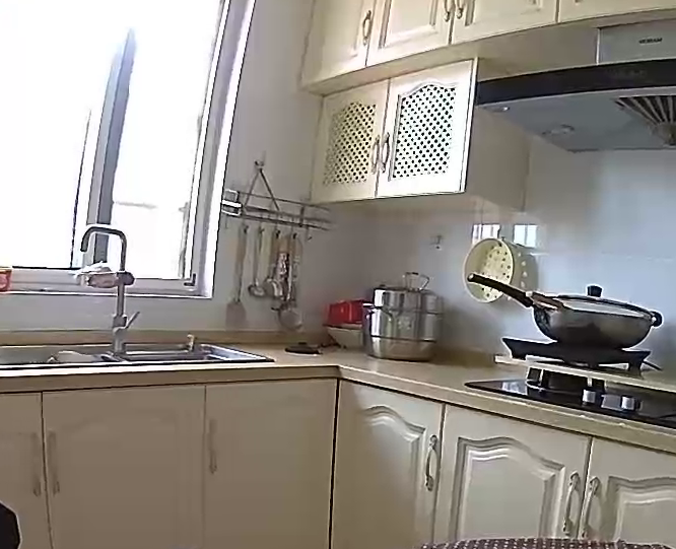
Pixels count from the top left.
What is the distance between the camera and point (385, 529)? Around 161.5 cm
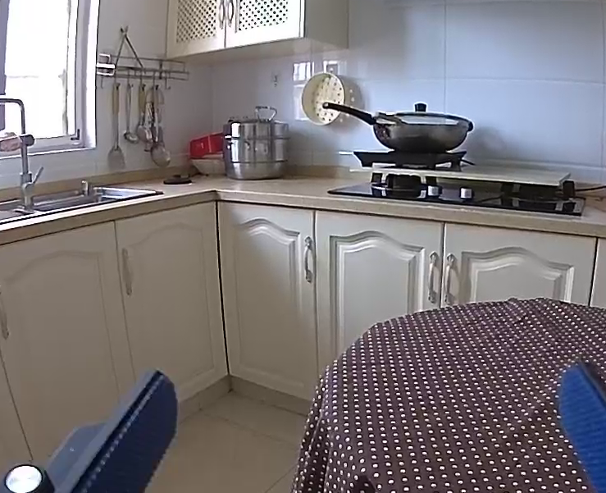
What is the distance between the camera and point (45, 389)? Around 121.9 cm
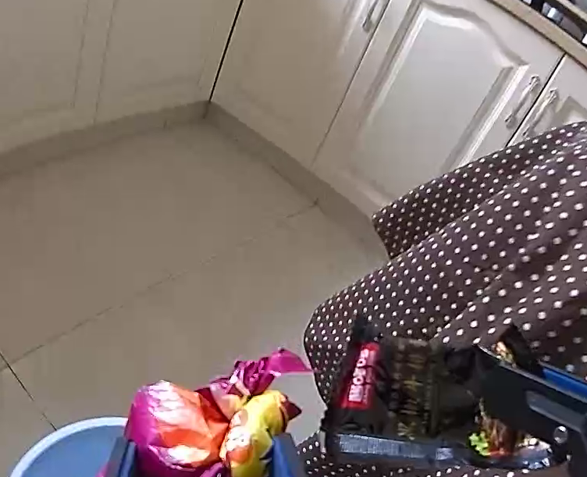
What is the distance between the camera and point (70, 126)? Around 108.9 cm
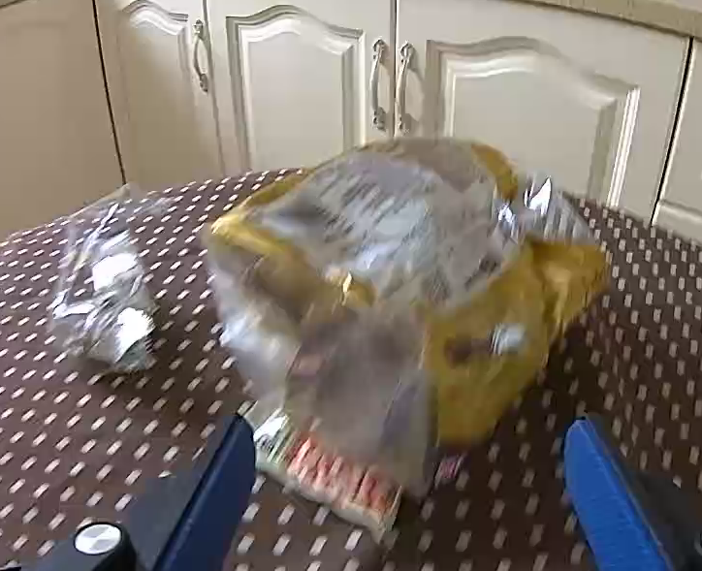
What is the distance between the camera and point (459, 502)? Around 18.5 cm
